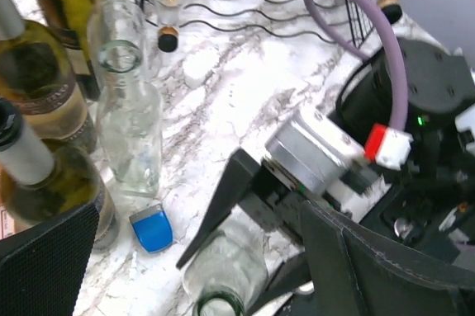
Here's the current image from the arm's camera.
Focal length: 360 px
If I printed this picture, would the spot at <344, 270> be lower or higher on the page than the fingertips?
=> Lower.
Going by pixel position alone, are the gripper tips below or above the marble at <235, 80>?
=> Below.
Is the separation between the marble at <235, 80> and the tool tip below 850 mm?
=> Yes.
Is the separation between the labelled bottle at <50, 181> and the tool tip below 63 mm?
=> No.
